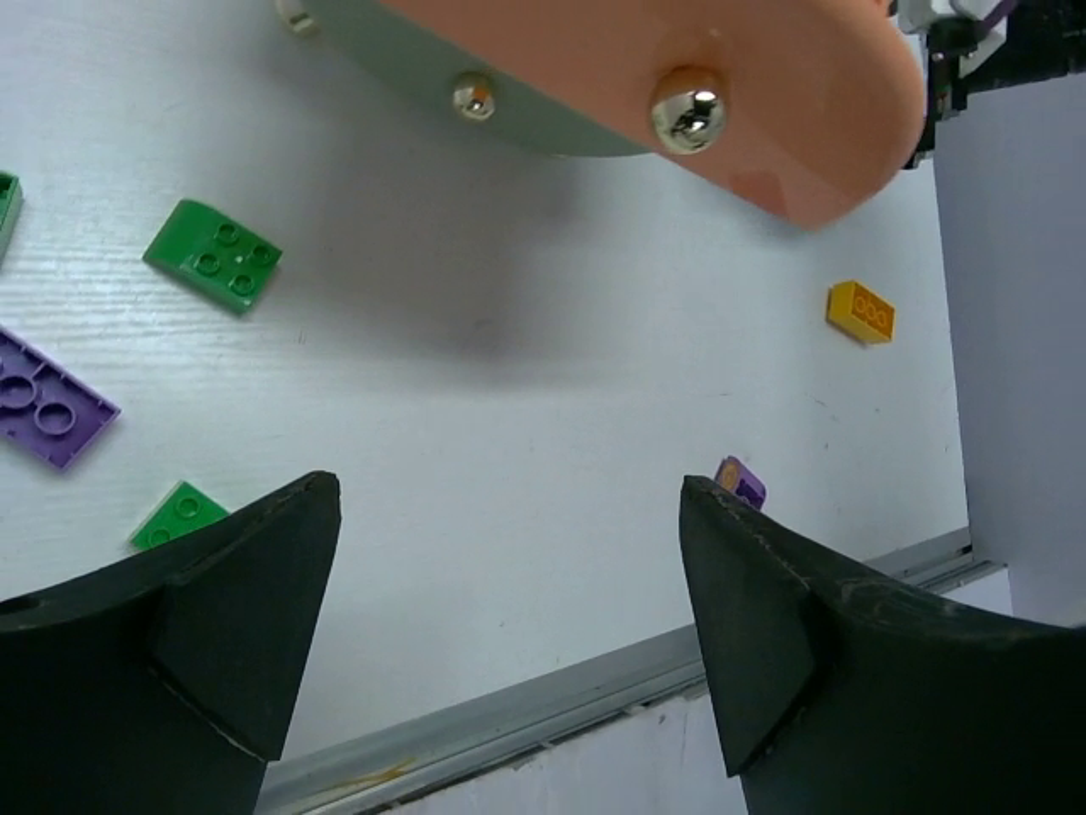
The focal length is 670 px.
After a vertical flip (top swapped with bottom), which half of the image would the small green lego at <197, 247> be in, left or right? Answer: Left.
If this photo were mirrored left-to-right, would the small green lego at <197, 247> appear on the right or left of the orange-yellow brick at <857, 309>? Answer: Right.
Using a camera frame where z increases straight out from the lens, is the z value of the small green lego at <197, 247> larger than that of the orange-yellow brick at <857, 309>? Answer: No.
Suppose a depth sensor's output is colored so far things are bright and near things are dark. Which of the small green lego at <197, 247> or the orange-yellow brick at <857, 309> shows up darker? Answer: The small green lego.
